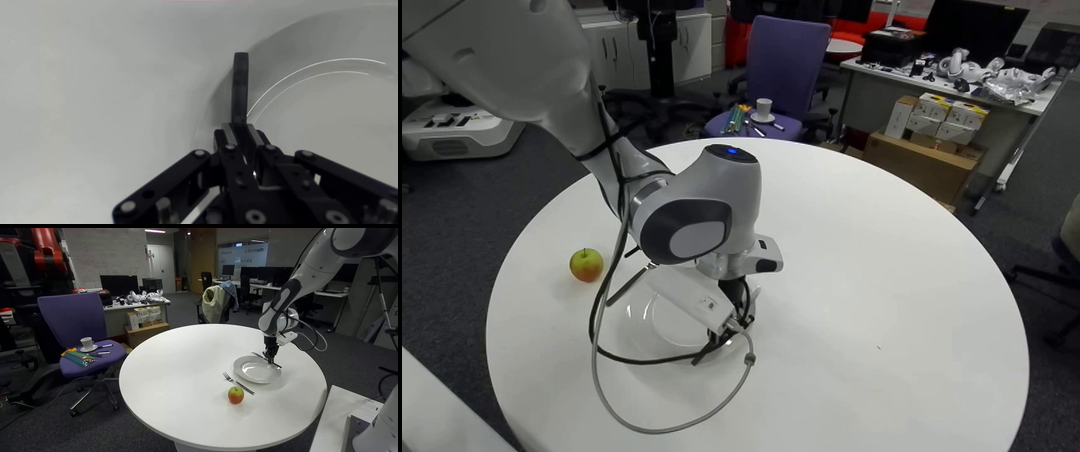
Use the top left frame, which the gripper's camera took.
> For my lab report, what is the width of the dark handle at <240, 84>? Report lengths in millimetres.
12mm
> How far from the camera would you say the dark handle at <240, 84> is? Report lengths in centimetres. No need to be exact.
16cm
